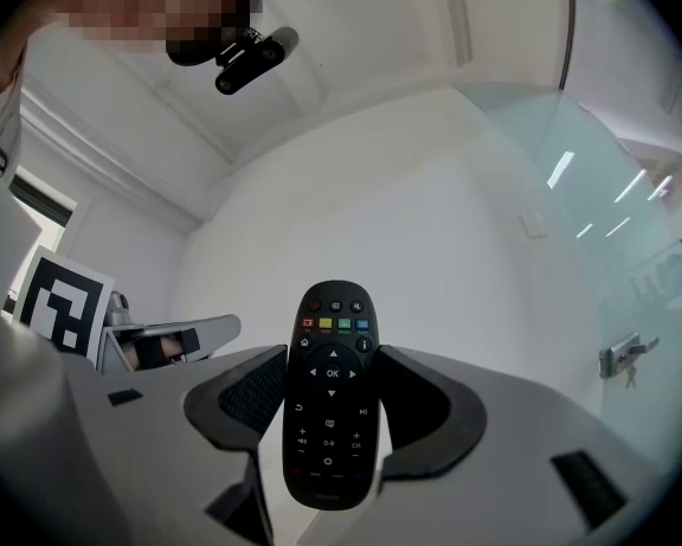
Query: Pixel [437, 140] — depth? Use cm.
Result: About 64.5 cm.
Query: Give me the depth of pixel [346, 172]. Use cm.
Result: It's 78.4 cm away.
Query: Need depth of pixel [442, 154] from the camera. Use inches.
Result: About 24.3 in.
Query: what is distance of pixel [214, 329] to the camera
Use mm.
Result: Its depth is about 143 mm.
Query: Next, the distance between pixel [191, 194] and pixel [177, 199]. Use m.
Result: roughly 0.413 m
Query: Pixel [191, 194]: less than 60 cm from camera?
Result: no
